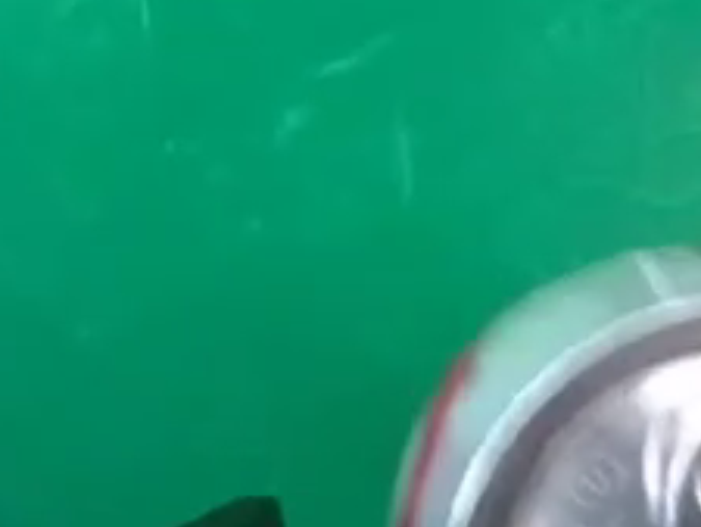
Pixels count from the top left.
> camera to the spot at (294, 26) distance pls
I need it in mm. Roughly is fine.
204
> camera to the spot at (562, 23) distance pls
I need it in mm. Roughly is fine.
195
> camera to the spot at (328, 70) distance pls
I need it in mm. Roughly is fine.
202
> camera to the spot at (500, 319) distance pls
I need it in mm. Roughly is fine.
194
